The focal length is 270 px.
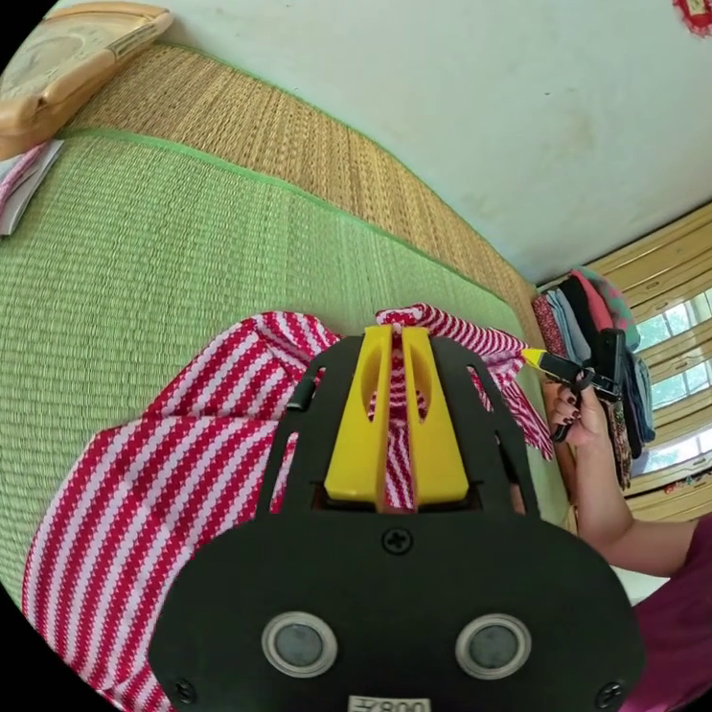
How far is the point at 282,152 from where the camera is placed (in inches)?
16.84

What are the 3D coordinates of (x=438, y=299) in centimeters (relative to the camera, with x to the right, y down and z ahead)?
(20.2, -14.0, 63.2)

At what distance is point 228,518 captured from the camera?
22.8 centimetres

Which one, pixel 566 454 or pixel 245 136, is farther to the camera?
pixel 566 454

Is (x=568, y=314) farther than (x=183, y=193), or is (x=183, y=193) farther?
(x=568, y=314)

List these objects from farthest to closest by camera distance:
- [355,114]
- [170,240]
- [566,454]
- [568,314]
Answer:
[568,314], [566,454], [355,114], [170,240]

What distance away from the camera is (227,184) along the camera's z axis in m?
0.338

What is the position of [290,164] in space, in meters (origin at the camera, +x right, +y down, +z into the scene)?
(-0.139, -0.361, 0.434)

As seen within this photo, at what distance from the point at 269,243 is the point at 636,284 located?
97.85 inches

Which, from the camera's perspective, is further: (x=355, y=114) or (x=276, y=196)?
(x=355, y=114)

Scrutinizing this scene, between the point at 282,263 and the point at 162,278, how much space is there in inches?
6.59

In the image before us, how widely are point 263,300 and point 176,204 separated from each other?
0.592 ft

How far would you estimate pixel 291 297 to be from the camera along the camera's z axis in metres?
0.367

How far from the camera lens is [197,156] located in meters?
0.306

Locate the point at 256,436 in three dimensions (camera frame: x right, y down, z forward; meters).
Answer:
(-0.108, 0.085, 0.274)

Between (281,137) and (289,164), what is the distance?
0.087 metres

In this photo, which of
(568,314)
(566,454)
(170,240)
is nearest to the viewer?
(170,240)

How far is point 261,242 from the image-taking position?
358 millimetres

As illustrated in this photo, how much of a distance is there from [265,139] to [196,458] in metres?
0.544

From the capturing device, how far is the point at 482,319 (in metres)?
0.771

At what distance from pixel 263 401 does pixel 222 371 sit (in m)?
0.056

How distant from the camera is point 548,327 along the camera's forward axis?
1.345 m

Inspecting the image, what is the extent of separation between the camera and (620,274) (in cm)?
135.2
